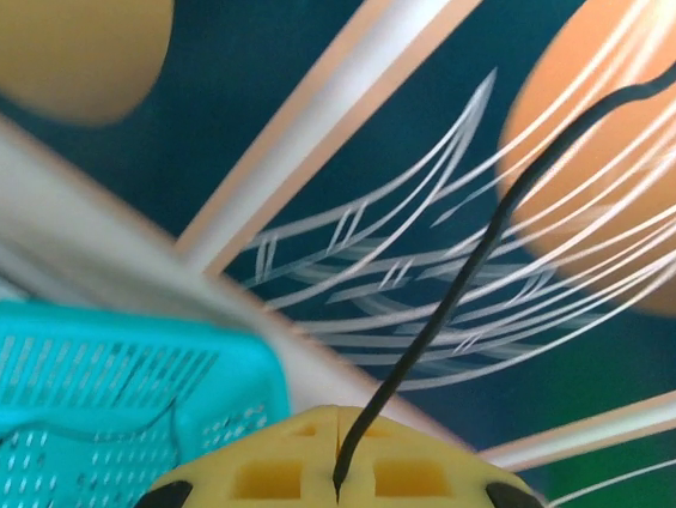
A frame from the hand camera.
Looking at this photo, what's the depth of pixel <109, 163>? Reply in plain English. Seen from the camera, pixel <109, 163> lies at a depth of 33.3 centimetres.
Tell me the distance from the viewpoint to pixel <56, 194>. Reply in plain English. From where the picture was taken, pixel <56, 194> is about 36.3 centimetres away.
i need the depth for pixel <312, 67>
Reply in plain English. In this image, the depth of pixel <312, 67> is roughly 26.0 centimetres.
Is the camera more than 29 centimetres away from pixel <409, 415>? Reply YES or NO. YES
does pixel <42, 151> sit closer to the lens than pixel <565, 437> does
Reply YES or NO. YES
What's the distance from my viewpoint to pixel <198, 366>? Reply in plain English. The camera is separated from pixel <198, 366> by 36.9 centimetres.
